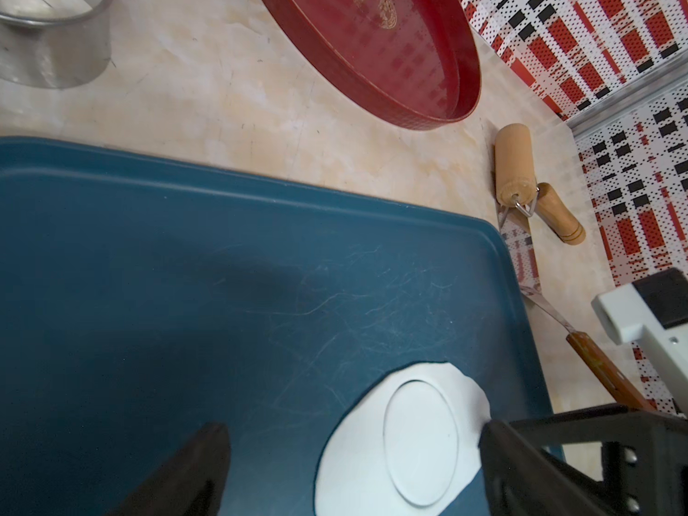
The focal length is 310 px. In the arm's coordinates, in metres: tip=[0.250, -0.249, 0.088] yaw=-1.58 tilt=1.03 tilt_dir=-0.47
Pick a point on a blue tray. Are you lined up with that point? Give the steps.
Blue tray: pixel (131, 298)
Going straight down, the gripper lands at: (266, 427)
Offset right in the image ≈ -0.063 m
Offset up in the image ≈ 0.048 m
Image right, in the arm's axes = (cos(yaw), sin(yaw)) = (cos(-1.58), sin(-1.58)) = (-0.009, -1.000)
Image up, in the arm's axes = (-sin(yaw), cos(yaw)) = (1.000, -0.009)
Move = offset right × image right + offset up × image up = -0.063 × (-0.009, -1.000) + 0.048 × (1.000, -0.009) = (0.049, 0.063) m
New position = tip + move = (0.250, -0.249) + (0.049, 0.063) = (0.299, -0.186) m
Length of the move = √(0.049² + 0.063²) = 0.080 m
Lined up (within 0.02 m)? 0.080 ≥ 0.02, so no
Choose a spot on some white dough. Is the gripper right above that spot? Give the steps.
White dough: pixel (400, 456)
Going straight down, the gripper lands at: (266, 427)
Offset right in the image ≈ 0.081 m
Offset up in the image ≈ -0.016 m
Image right, in the arm's axes = (cos(yaw), sin(yaw)) = (cos(-1.58), sin(-1.58)) = (-0.009, -1.000)
Image up, in the arm's axes = (-sin(yaw), cos(yaw)) = (1.000, -0.009)
Move = offset right × image right + offset up × image up = 0.081 × (-0.009, -1.000) + (-0.016) × (1.000, -0.009) = (-0.017, -0.081) m
New position = tip + move = (0.250, -0.249) + (-0.017, -0.081) = (0.233, -0.330) m
Length of the move = √((-0.017)² + (-0.081)²) = 0.083 m
Lined up (within 0.02 m)? 0.083 ≥ 0.02, so no
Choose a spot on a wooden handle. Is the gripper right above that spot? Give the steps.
Wooden handle: pixel (551, 210)
Going straight down, the gripper lands at: (266, 427)
Offset right in the image ≈ 0.341 m
Offset up in the image ≈ 0.220 m
Image right, in the arm's axes = (cos(yaw), sin(yaw)) = (cos(-1.58), sin(-1.58)) = (-0.009, -1.000)
Image up, in the arm's axes = (-sin(yaw), cos(yaw)) = (1.000, -0.009)
Move = offset right × image right + offset up × image up = 0.341 × (-0.009, -1.000) + 0.220 × (1.000, -0.009) = (0.217, -0.343) m
New position = tip + move = (0.250, -0.249) + (0.217, -0.343) = (0.467, -0.592) m
Length of the move = √(0.217² + (-0.343)²) = 0.406 m
Lined up (within 0.02 m)? 0.406 ≥ 0.02, so no
